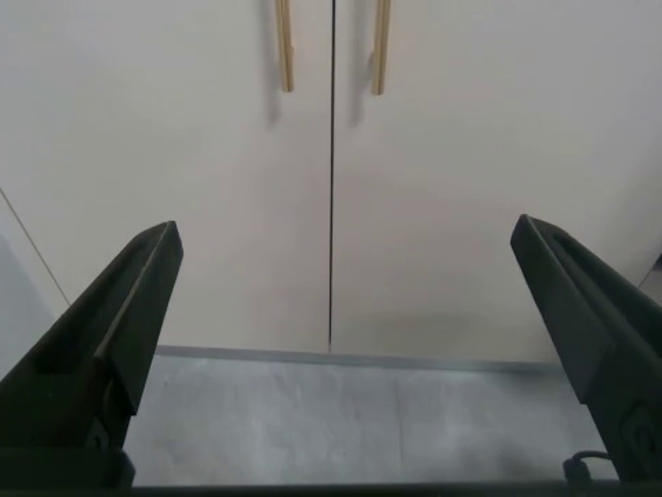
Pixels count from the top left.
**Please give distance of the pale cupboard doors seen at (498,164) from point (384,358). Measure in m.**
0.426 meters

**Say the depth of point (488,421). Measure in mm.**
717 millimeters

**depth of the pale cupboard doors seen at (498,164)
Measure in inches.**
18.0 inches

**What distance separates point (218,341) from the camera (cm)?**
66.3 centimeters

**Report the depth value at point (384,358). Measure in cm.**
77.3 centimeters

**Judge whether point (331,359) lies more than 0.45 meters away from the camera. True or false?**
true

